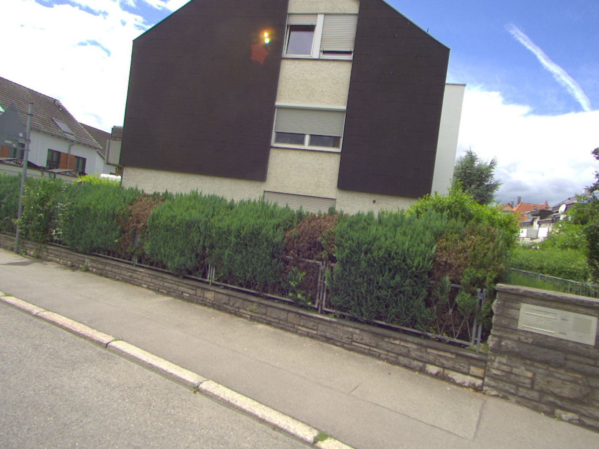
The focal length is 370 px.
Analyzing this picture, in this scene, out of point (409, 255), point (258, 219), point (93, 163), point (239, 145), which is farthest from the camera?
point (93, 163)

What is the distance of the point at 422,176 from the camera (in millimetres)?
10790

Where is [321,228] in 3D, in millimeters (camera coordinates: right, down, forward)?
(318, 61, 5341)

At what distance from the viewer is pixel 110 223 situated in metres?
7.48

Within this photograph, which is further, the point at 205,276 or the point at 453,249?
the point at 205,276

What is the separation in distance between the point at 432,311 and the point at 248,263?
108 inches

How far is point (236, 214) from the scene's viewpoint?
6.11 metres

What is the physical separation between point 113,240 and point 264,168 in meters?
5.56

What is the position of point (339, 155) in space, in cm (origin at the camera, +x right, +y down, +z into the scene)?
(124, -206, 1147)

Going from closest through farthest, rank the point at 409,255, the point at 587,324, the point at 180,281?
the point at 587,324
the point at 409,255
the point at 180,281

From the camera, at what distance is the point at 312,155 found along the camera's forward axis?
11.6 m

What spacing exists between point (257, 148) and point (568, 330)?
32.5 feet

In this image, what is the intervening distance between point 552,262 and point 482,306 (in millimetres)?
15014

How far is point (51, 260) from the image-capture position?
27.7 ft

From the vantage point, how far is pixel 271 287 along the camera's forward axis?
5521 mm

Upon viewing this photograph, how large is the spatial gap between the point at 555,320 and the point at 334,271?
2574mm

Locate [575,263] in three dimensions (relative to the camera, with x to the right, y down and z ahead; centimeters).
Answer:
(1108, 149, 1461)

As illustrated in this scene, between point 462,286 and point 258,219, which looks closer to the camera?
point 462,286

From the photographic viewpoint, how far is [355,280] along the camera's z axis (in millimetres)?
4776

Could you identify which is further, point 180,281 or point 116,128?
point 116,128

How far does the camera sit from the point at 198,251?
6.27 meters

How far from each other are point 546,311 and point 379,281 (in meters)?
1.76

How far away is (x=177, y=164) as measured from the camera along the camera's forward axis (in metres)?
12.6
